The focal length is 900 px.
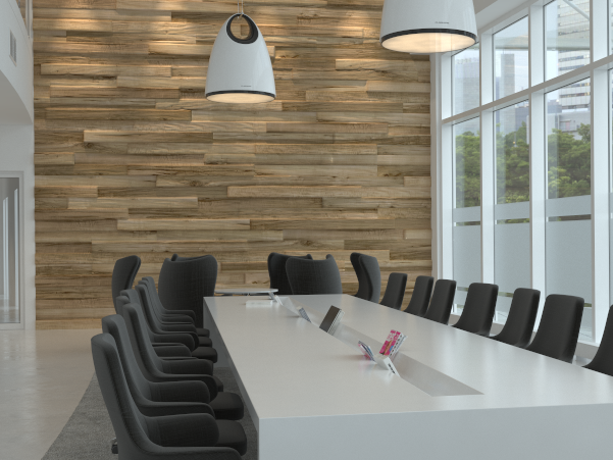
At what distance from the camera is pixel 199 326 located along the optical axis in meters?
9.88

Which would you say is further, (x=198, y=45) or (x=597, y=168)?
(x=198, y=45)

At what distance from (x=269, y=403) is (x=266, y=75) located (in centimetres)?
831

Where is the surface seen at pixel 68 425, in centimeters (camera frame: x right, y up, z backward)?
(-168, -139, -647)

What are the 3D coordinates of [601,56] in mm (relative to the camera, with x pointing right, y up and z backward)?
(3165, 1862, -9603)

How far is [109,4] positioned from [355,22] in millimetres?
3801

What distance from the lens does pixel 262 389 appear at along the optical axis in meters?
3.48

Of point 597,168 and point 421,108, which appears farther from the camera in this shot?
point 421,108

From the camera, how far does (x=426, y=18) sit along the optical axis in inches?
305

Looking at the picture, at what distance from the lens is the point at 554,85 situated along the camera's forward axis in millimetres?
10573

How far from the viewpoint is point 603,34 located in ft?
31.5

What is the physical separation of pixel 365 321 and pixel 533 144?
568 cm

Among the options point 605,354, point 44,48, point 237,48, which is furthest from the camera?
point 44,48

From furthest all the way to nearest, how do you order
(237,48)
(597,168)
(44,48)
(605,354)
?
1. (44,48)
2. (237,48)
3. (597,168)
4. (605,354)

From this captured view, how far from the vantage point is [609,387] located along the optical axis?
3396 millimetres

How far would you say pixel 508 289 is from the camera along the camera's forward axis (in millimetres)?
12229

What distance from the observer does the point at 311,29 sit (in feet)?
46.9

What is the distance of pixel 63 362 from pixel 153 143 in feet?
16.2

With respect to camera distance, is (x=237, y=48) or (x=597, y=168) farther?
(x=237, y=48)

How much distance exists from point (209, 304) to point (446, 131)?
23.3ft

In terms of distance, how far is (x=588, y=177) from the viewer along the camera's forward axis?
10058 mm

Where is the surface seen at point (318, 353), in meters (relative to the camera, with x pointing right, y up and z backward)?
(0.06, -0.62, -4.56)

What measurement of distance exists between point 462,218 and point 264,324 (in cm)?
816
